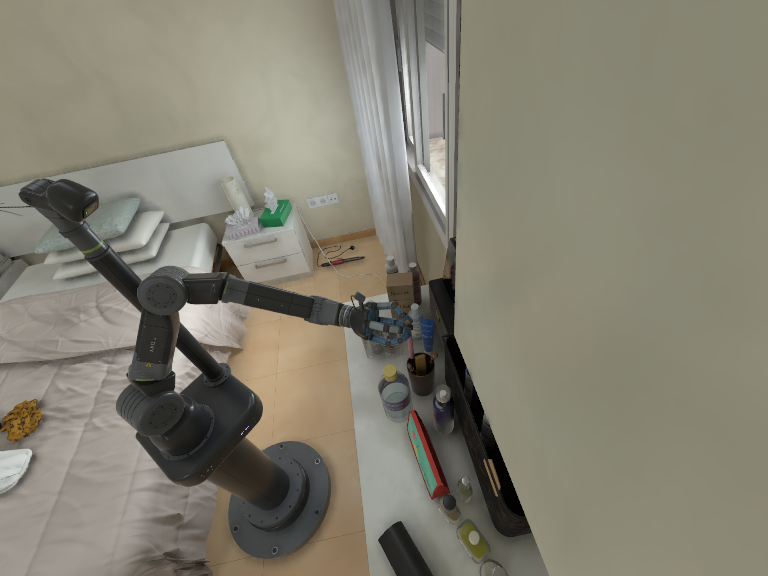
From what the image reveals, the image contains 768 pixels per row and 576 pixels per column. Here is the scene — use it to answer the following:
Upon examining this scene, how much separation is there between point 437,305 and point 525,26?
0.860 metres

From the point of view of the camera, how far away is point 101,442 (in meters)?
1.366

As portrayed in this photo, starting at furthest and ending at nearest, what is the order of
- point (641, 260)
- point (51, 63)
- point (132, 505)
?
point (51, 63) → point (132, 505) → point (641, 260)

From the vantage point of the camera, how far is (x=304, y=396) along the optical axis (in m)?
1.957

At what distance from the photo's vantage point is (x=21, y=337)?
1.808m

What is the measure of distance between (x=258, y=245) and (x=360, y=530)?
1.794m

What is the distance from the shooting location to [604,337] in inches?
9.10

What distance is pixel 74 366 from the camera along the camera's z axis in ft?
5.402

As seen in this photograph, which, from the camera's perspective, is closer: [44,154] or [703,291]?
[703,291]

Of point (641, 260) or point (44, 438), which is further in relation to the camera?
point (44, 438)

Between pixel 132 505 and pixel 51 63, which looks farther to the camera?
pixel 51 63

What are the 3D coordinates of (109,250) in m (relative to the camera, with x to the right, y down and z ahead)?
(-0.606, -0.083, 0.737)

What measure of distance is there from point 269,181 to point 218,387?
1797 mm

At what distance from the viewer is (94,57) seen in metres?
1.827

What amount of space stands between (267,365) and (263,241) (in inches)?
33.75

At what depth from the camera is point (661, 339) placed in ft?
0.601

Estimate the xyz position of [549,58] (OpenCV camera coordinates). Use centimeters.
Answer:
(11.1, -15.5, 22.5)

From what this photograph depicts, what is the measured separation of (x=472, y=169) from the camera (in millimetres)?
413

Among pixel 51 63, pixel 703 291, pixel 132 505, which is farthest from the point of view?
pixel 51 63

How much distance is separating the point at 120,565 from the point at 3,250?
2665 mm

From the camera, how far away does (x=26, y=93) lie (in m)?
1.885

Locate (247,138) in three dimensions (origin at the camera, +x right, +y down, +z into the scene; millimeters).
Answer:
(-915, -1002, 2239)

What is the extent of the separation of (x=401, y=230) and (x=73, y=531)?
180.0 centimetres
